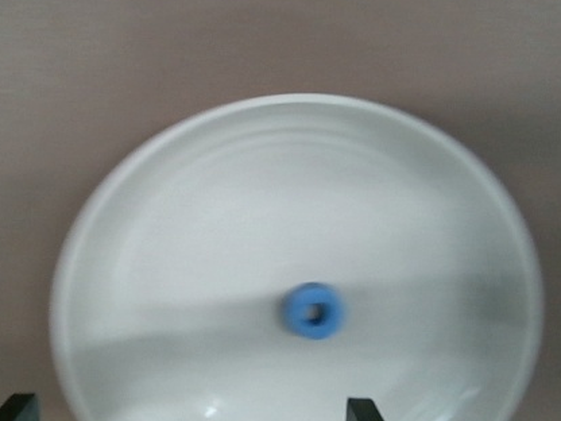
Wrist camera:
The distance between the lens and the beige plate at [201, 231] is 0.222 metres.
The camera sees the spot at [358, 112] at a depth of 0.202 metres.
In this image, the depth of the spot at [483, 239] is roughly 0.221 metres.
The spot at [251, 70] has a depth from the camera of 0.213 metres.
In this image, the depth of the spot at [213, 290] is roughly 0.229 metres.
